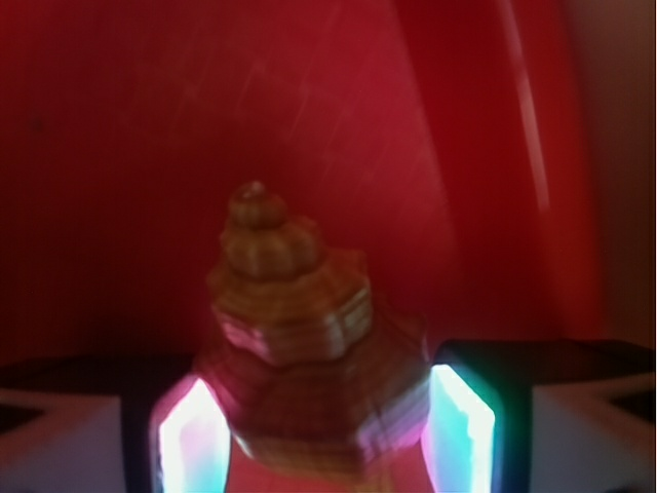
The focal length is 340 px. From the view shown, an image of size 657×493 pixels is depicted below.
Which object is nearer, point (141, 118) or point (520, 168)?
point (141, 118)

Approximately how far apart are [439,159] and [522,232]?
0.033m

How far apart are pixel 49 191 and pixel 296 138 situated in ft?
0.174

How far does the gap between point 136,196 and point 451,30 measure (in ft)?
0.266

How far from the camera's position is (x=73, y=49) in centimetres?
6.2

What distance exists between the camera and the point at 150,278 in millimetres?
74

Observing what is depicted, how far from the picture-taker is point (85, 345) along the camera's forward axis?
74 millimetres

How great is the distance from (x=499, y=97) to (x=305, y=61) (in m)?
0.050

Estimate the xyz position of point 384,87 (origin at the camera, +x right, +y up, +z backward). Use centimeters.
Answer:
(1.6, 3.7, -7.6)

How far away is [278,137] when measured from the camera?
0.242 ft

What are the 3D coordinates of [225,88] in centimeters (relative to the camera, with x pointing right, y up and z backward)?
(-1.8, 3.4, -6.9)

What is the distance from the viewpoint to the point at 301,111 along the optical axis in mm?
73

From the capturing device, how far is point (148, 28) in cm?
6.4

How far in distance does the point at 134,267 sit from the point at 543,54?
0.114 meters

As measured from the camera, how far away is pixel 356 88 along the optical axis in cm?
7.5

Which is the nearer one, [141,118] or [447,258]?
[141,118]

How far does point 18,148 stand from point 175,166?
32 mm

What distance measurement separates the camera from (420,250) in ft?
0.283

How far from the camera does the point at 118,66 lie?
0.211ft

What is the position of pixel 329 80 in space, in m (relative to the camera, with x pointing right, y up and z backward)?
(0.004, 0.037, -0.073)
